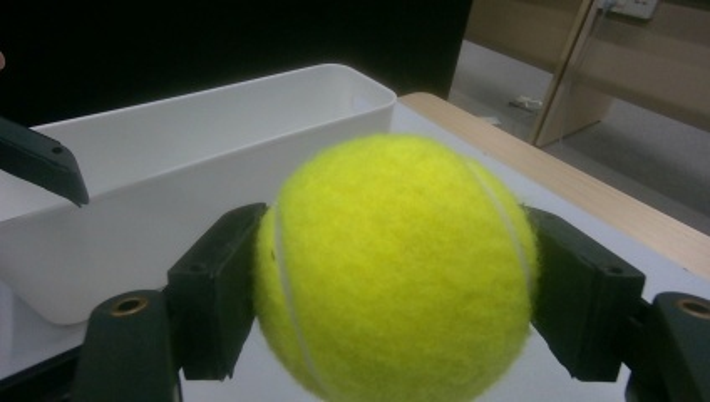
**Question:** Point (535, 340) — depth? Reply in plain English.
**Answer:** I'd estimate 9.3 inches.

**Question:** How far off is point (571, 136) from whoever took this picture? Reply in plain English.
**Answer:** 71.7 inches, roughly.

**Question:** Now determine: point (151, 354) or point (96, 106), which is farther from the camera? Reply in plain English.
**Answer:** I'd go with point (96, 106).

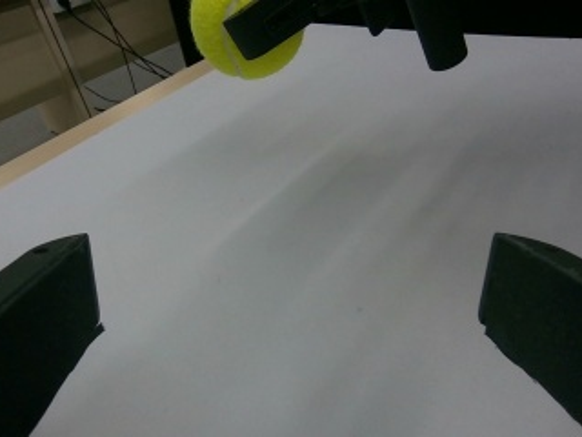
**Question:** Point (150, 137) — depth? Reply in plain English.
**Answer:** I'd estimate 16.2 inches.

**Question:** How far off is point (240, 321) from whoever took this picture? Reply in plain English.
**Answer:** 9.0 inches, roughly.

**Question:** Now determine: point (253, 20) or point (342, 192), which is farther from the camera? Reply in plain English.
**Answer:** I'd go with point (342, 192).

